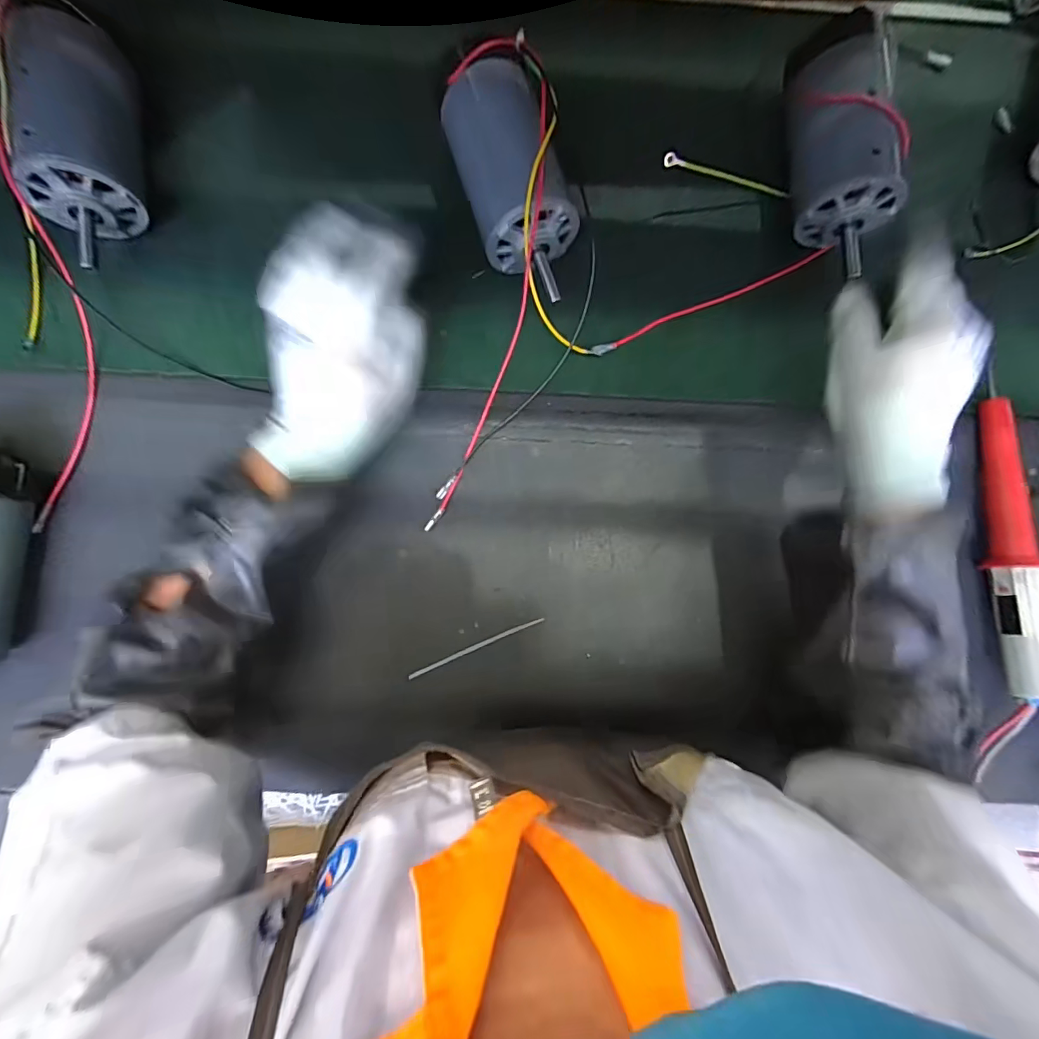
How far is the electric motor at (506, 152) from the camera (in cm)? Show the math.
Edge pixels: (476, 44), (553, 302)
Physical size ≈ 22.5 cm
Size in pixels = √((553 - 476)² + (302 - 44)²) = 269 px
Focal length ≈ 470 px
Distance from the camera = focal length × physical size / size in pixels = 470 × 22.5 / 269 = 39.3 cm
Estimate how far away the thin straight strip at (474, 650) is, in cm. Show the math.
Edge pixels: (407, 677), (542, 618)
Physical size ≈ 12.5 cm
Size in pixels = √((542 - 407)² + (677 - 618)²) = 147 px
Distance from the camera = focal length × physical size / size in pixels = 470 × 12.5 / 147 = 40.0 cm
